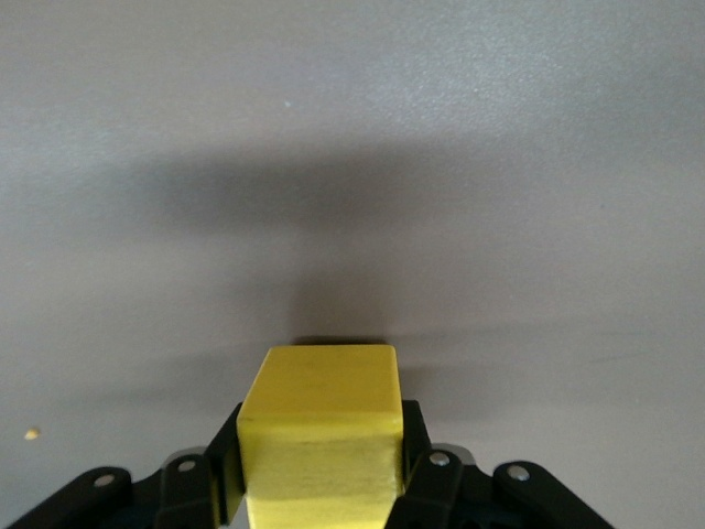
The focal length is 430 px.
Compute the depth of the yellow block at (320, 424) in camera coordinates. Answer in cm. About 12.5 centimetres.
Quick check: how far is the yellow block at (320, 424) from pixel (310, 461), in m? Roughly 0.012 metres in a straight line.
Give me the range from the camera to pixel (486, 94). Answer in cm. 14.6 centimetres from the camera.
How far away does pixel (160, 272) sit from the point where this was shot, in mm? Roughly 174 millimetres.
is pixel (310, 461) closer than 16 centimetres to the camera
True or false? True.
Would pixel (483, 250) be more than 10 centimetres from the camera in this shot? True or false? True.
